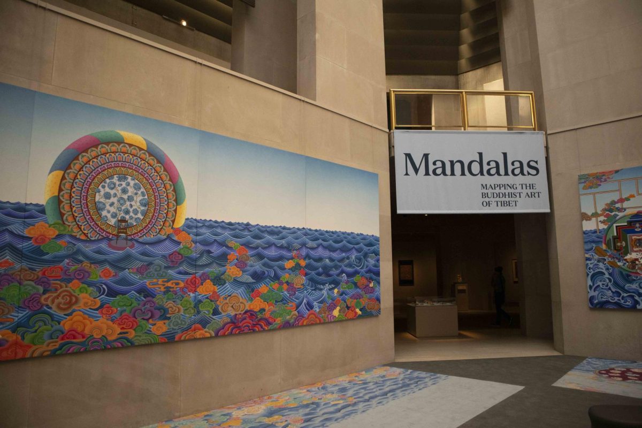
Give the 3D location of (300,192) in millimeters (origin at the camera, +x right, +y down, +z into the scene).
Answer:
(-315, -341, 6648)

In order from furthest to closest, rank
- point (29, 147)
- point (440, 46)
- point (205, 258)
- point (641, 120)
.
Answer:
point (440, 46) → point (641, 120) → point (205, 258) → point (29, 147)

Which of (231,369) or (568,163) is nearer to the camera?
(231,369)

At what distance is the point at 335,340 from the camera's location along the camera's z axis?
273 inches

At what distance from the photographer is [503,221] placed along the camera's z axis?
17.0 metres

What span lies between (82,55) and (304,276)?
4065 millimetres

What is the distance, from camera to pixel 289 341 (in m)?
6.26

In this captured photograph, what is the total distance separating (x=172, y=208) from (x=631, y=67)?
8990 mm

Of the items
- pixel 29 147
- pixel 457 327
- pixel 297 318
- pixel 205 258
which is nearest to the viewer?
pixel 29 147

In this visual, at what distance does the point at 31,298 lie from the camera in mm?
4074

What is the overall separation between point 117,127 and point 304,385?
441 cm

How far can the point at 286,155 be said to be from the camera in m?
6.51

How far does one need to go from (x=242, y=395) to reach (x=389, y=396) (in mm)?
1975

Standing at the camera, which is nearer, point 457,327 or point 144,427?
point 144,427

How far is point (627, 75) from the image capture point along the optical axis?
27.3ft

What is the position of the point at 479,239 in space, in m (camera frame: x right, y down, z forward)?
(6.58, 1.06, 17.59)

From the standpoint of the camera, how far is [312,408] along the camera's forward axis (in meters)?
5.27

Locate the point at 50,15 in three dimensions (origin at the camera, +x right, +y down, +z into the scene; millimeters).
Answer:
(-2838, -2080, 4438)

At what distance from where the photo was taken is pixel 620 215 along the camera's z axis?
26.3 feet

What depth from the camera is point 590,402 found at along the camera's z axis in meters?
5.32

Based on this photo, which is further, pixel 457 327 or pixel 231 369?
pixel 457 327

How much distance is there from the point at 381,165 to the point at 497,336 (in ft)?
18.8

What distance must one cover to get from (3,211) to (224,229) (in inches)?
94.0
